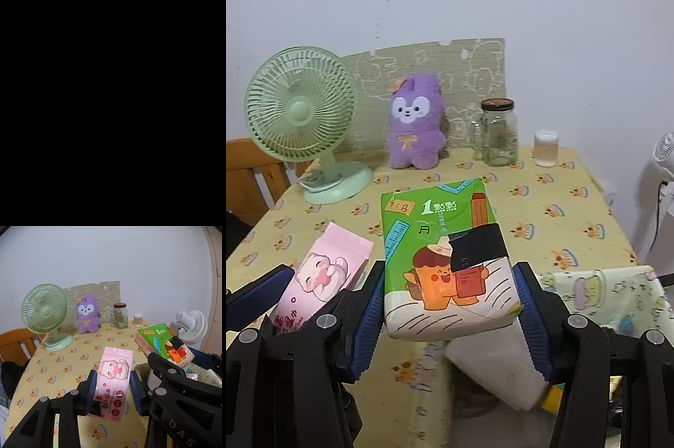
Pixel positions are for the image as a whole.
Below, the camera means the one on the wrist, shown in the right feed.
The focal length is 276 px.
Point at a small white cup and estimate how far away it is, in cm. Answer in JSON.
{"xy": [545, 148], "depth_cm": 56.5}
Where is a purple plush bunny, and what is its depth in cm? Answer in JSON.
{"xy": [416, 128], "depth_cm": 58.5}
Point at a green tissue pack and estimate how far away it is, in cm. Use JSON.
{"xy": [445, 261], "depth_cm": 10.8}
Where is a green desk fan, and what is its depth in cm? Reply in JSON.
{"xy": [302, 115], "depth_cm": 40.1}
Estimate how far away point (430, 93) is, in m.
0.588
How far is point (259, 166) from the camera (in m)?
0.750
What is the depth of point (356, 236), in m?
0.149
